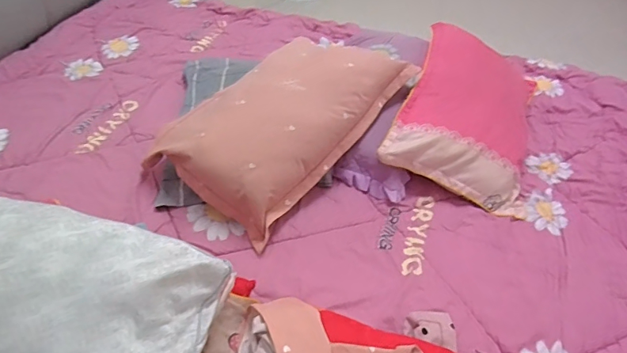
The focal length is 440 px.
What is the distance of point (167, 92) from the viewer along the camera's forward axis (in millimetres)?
1415

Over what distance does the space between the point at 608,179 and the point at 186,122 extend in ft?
3.671

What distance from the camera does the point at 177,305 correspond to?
71.4 centimetres

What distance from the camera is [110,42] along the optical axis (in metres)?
1.605

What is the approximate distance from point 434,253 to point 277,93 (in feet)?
1.751

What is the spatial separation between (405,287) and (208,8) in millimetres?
1395

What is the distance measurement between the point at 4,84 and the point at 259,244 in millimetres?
1062

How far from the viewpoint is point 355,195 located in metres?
1.139

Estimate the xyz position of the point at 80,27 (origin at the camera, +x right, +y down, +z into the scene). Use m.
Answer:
(-0.887, -0.568, 1.669)

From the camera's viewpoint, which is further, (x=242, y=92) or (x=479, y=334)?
(x=242, y=92)

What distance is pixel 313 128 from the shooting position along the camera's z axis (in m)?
1.053

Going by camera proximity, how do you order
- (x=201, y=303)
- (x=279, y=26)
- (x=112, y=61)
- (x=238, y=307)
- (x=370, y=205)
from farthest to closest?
(x=279, y=26)
(x=112, y=61)
(x=370, y=205)
(x=238, y=307)
(x=201, y=303)

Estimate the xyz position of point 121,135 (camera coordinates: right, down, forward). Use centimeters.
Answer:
(-56.4, -12.0, 128.7)

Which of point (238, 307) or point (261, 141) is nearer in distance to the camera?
point (238, 307)

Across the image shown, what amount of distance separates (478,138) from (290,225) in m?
0.549

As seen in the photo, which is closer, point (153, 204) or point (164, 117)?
point (153, 204)

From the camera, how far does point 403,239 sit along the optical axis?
1.048 metres

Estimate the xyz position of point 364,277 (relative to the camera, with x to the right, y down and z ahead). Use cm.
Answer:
(11.3, 22.3, 97.0)

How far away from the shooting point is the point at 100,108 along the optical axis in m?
1.345

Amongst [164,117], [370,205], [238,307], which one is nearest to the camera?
[238,307]

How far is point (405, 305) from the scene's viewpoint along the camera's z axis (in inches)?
36.67

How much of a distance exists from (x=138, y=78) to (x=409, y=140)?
0.928 metres

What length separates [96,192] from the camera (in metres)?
1.117
